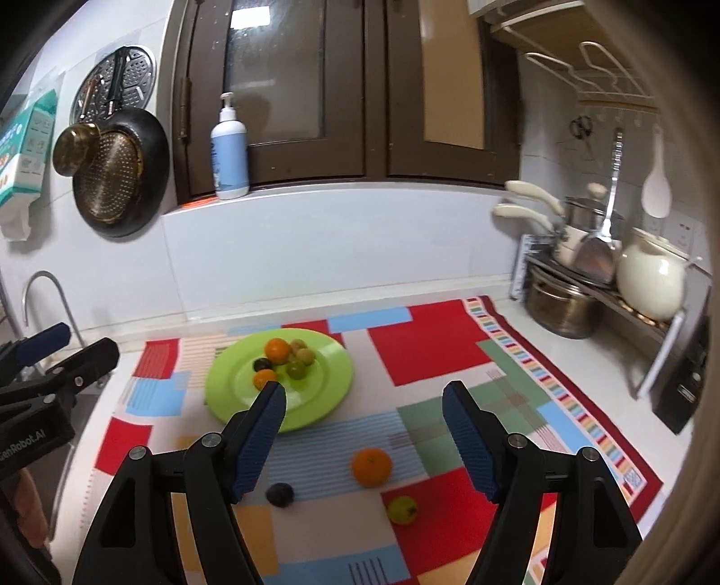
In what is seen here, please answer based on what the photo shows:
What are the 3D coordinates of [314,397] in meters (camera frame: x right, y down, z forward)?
(-0.067, 0.117, 0.355)

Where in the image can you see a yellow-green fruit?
[402, 510]

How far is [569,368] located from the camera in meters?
0.389

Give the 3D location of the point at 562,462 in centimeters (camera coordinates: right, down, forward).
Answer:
(6.2, 4.8, 6.0)

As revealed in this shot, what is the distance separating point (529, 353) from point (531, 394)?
112 millimetres

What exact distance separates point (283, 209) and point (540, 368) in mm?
508

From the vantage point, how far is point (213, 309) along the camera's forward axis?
463 millimetres

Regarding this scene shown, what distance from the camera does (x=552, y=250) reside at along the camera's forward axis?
1.652 ft

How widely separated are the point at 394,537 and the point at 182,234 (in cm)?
51.6

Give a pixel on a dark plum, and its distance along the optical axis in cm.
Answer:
[279,494], 21.4 cm

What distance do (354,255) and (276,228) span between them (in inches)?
5.77

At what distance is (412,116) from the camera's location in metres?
0.446

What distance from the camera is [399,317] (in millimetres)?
529

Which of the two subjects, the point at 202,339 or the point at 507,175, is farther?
the point at 507,175

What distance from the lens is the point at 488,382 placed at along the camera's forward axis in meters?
0.380

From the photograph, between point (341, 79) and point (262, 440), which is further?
point (341, 79)

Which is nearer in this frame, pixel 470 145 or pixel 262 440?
pixel 262 440

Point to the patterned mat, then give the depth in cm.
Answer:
(431, 346), 46.1 cm

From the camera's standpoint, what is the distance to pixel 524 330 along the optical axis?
49.9cm

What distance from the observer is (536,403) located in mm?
331
